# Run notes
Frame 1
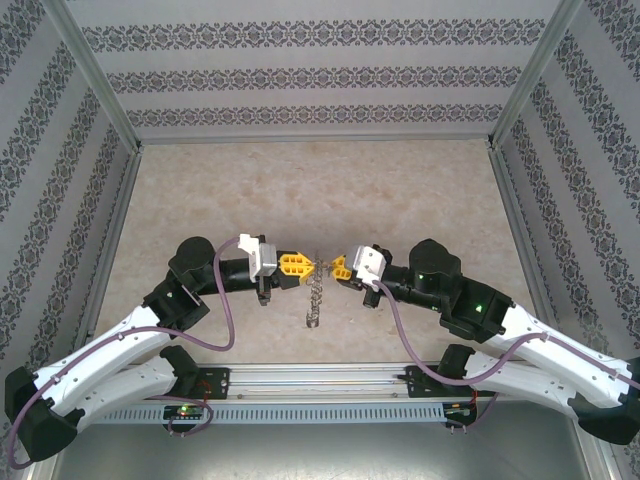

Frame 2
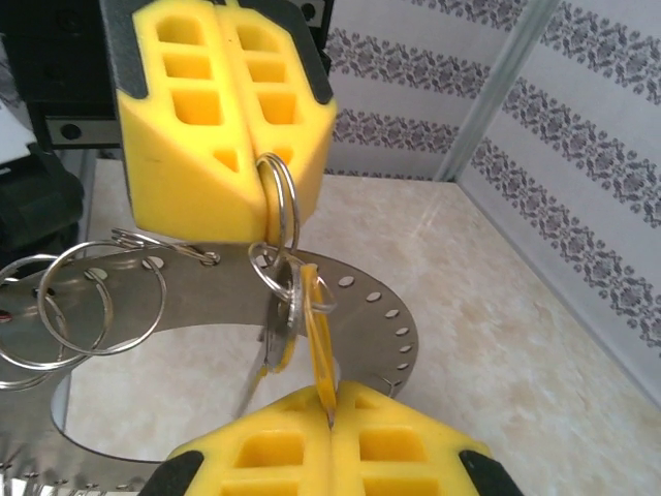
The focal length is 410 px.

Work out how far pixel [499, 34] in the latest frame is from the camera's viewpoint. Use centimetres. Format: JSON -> {"estimate_cm": 76}
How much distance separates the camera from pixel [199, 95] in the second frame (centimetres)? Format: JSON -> {"estimate_cm": 9}
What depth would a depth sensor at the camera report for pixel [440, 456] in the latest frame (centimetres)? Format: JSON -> {"estimate_cm": 6}
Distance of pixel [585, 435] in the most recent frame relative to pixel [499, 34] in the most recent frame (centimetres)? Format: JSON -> {"estimate_cm": 69}
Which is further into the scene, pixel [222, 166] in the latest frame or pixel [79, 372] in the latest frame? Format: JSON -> {"estimate": "pixel [79, 372] in the latest frame"}
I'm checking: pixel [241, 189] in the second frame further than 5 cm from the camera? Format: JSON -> {"estimate": true}
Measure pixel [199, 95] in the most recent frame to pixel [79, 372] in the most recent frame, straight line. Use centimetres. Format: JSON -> {"estimate_cm": 38}
